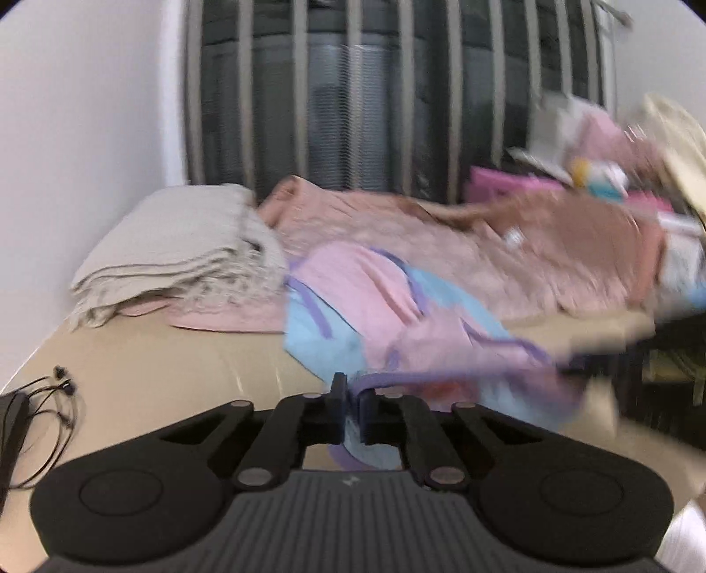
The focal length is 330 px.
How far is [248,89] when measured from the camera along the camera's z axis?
0.656 metres

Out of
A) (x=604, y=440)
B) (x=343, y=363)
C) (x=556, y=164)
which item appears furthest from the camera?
(x=556, y=164)

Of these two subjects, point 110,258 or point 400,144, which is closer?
point 110,258

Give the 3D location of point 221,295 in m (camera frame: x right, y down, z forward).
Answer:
(-0.163, -0.004, 0.391)

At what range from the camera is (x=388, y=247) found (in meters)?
0.578

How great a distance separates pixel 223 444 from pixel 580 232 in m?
0.591

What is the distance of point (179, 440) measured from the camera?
0.233ft

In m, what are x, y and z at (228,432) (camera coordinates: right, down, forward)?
(-0.031, 0.034, 0.074)

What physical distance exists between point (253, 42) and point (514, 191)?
750 millimetres

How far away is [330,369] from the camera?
29.4 centimetres

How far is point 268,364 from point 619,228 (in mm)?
506

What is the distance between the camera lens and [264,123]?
74.1 centimetres

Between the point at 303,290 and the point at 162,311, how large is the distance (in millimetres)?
201

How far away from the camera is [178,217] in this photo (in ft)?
1.462

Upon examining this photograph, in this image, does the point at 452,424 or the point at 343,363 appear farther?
the point at 343,363

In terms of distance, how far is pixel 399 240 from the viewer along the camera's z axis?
609mm

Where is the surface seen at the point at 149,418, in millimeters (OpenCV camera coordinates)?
(-174, 103, 232)

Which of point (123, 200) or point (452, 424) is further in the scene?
point (123, 200)

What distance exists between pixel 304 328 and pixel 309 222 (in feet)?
1.471

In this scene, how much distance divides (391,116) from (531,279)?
0.602 metres

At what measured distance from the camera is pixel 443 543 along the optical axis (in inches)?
1.59

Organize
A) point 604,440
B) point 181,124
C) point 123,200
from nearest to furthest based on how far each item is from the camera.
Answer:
1. point 604,440
2. point 123,200
3. point 181,124

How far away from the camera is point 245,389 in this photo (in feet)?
0.892
